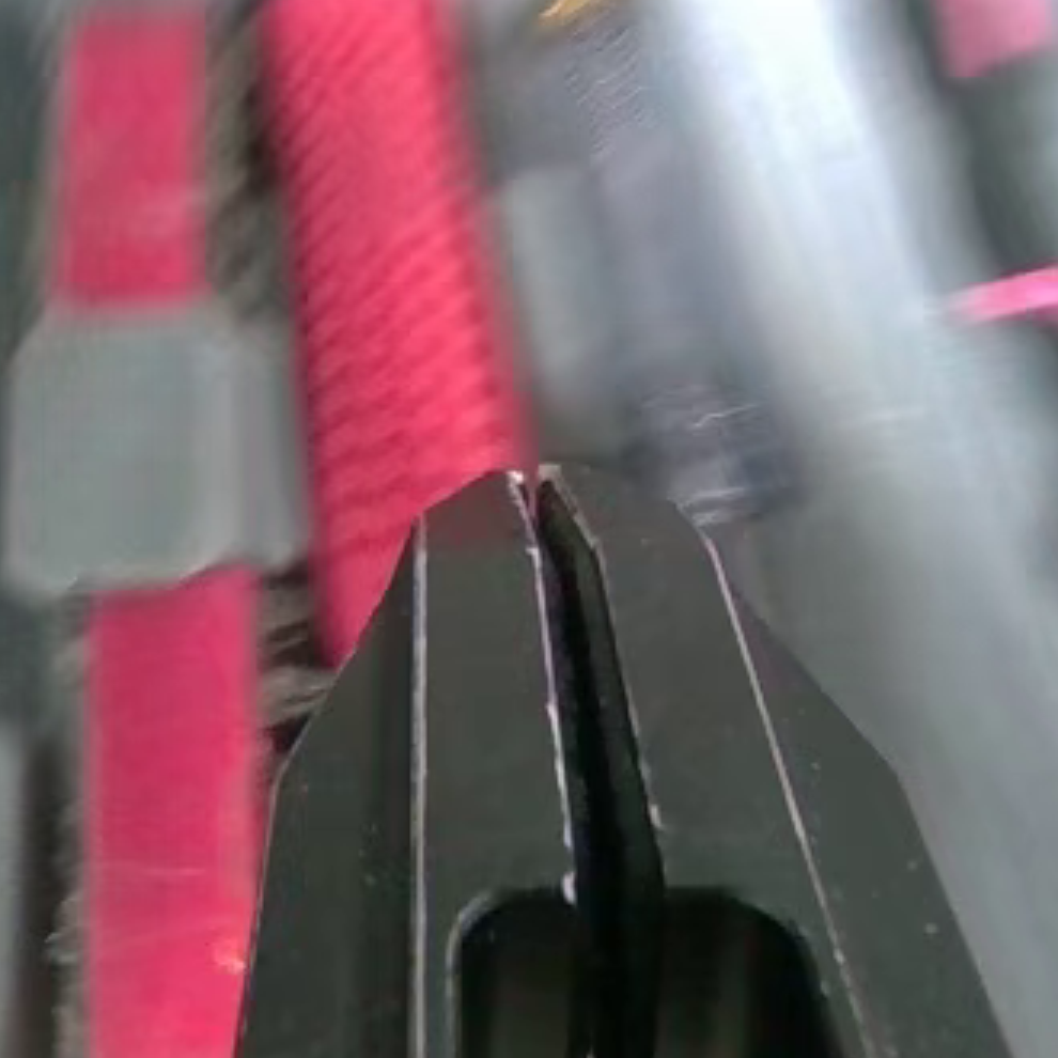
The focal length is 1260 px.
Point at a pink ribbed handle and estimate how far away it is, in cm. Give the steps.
Location: (386, 280)
Edges: (296, 309), (494, 291)
Span in the image = √((494 - 296)² + (309 - 291)²) = 199 px
True span ≈ 2.0 cm
Depth = focal length · true span / span in the image = 1260 · 2.0 / 199 = 12.7 cm
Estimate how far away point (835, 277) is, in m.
0.127
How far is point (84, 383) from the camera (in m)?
0.124
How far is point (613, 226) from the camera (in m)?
0.134
